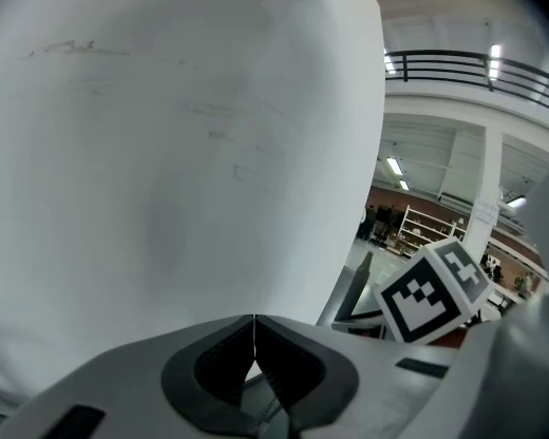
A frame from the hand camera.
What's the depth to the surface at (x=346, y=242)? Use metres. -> 0.569 metres
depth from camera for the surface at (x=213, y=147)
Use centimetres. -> 19.6 centimetres
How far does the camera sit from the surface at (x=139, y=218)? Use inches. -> 6.1 inches
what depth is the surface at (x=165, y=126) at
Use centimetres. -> 15.2 centimetres
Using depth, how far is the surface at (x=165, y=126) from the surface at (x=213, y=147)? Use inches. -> 2.6 inches
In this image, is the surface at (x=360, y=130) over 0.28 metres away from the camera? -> Yes
